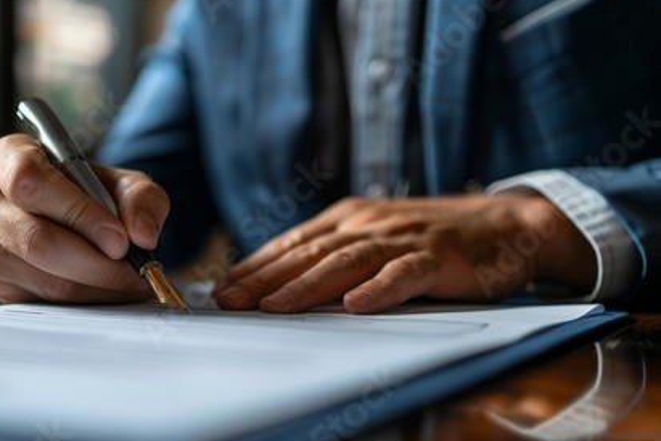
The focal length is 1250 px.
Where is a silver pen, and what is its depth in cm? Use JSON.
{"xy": [92, 189], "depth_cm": 58.3}
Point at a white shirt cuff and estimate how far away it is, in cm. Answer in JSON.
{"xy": [587, 224], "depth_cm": 63.3}
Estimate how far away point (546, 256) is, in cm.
64.4
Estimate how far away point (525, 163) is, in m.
0.814
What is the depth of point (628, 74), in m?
0.765
